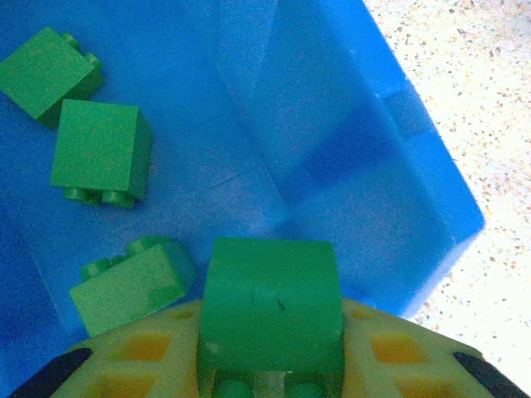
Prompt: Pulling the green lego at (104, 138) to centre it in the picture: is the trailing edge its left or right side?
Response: left

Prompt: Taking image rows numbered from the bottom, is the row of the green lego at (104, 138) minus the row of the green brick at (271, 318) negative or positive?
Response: positive

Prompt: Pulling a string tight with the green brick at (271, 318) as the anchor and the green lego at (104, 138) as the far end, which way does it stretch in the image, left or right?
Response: left

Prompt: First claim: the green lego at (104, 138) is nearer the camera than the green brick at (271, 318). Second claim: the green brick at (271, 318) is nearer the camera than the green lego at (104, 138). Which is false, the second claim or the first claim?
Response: the first claim

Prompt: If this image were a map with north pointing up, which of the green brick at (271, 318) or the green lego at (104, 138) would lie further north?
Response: the green lego

